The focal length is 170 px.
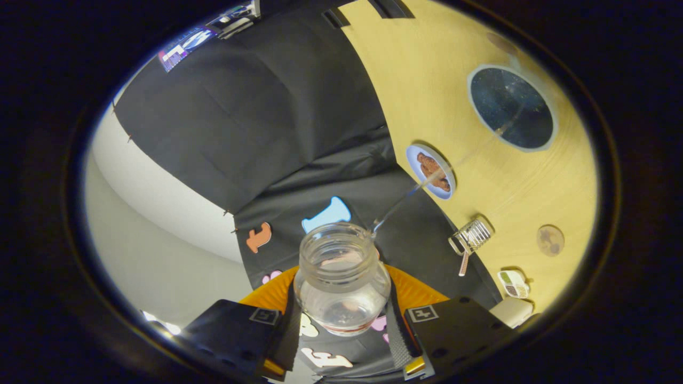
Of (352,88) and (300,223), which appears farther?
(300,223)

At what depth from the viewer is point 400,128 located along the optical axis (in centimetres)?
52.2

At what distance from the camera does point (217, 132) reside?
705 millimetres

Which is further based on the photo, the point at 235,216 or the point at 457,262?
the point at 235,216

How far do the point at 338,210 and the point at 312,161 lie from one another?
42.8cm

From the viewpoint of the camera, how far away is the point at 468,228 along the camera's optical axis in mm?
371

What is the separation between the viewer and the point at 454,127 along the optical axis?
0.284 m

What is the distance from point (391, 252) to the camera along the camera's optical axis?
28.24 inches

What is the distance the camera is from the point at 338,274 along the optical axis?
91mm

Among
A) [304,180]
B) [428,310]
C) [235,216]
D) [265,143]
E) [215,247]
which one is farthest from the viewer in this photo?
[215,247]

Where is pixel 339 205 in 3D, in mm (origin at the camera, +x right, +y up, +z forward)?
(-36, -40, 931)

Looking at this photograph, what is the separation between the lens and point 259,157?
3.227 feet

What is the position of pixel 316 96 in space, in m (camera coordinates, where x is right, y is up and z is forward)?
(-0.148, 0.584, 0.722)

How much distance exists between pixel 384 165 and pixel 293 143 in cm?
54.8

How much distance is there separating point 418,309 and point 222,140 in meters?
1.126

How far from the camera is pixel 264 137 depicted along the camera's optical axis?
865 millimetres

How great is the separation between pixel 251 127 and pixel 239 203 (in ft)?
2.825

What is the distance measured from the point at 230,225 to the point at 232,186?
0.795m

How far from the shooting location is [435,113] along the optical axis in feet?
1.019

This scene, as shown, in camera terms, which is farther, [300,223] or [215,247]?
[215,247]

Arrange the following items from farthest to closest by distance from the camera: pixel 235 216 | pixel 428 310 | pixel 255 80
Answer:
pixel 235 216, pixel 255 80, pixel 428 310

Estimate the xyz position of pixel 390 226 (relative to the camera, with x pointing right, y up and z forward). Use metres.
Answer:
(0.201, -0.148, 0.766)

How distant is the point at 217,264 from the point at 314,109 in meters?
2.871
